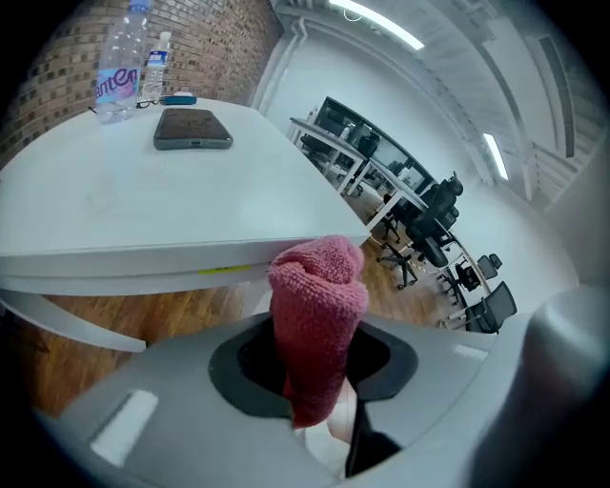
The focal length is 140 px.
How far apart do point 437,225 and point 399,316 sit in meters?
0.897

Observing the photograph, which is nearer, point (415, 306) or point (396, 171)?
point (415, 306)

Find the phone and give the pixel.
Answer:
[194, 130]

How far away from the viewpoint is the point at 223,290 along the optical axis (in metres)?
0.678

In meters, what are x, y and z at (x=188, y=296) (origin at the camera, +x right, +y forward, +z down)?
(-0.587, 0.567, 0.282)

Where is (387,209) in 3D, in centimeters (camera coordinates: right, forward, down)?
(87.4, 143.3, -33.7)

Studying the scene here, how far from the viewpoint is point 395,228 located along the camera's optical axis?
2.136 m

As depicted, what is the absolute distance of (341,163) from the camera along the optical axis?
9.923 ft

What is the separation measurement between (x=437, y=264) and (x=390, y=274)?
1.694ft

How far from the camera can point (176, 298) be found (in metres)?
0.531

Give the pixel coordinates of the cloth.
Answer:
(316, 306)

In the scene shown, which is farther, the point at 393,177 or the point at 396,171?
the point at 396,171

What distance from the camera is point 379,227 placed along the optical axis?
2149 millimetres

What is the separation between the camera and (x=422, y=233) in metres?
1.192

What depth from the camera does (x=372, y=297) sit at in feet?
3.674

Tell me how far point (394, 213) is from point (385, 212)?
0.746 metres

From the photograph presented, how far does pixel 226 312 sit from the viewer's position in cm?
61.7

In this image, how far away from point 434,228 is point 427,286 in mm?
1255

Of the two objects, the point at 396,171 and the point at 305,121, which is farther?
the point at 396,171
